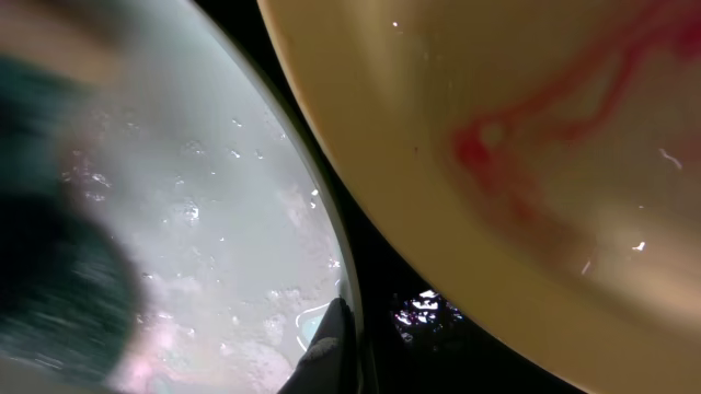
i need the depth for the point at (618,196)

Approximately 79 millimetres.

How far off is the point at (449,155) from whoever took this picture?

I'd estimate 80 millimetres.

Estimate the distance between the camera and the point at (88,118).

Around 109 millimetres.

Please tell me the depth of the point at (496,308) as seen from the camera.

That's 84 millimetres.

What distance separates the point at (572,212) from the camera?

That's 82 millimetres.

